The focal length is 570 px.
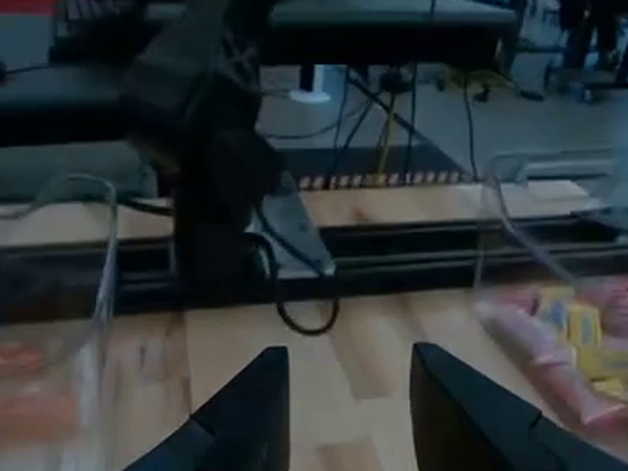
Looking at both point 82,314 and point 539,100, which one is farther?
point 539,100

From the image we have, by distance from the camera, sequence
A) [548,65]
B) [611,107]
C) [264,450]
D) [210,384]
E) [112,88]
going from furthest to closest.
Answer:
1. [548,65]
2. [611,107]
3. [112,88]
4. [210,384]
5. [264,450]

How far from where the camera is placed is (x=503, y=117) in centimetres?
367.9

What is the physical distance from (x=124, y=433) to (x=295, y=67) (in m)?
0.522

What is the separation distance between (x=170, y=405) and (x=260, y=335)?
3.21 inches

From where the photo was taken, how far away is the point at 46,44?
78.8 centimetres

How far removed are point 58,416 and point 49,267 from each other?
0.407 ft

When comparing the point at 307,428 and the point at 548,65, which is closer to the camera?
the point at 307,428

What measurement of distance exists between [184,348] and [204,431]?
299mm

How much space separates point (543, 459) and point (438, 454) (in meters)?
0.023

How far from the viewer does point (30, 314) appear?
36.5 cm

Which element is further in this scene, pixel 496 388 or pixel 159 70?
pixel 159 70

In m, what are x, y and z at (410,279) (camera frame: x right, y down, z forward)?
(0.071, 0.034, 0.426)

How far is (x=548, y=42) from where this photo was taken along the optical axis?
14.974ft

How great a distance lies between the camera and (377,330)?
0.385 meters

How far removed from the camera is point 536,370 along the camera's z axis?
347mm

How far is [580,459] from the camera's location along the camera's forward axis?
0.205 ft

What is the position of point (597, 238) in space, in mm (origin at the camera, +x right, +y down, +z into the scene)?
(240, 3, 496)

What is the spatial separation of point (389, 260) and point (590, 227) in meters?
0.198

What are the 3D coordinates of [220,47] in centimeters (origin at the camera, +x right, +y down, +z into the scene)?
(-5.3, -10.6, 32.5)

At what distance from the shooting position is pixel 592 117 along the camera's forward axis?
375.3 centimetres

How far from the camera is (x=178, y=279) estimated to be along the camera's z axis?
1.302 feet

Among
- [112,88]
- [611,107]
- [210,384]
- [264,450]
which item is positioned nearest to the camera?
[264,450]
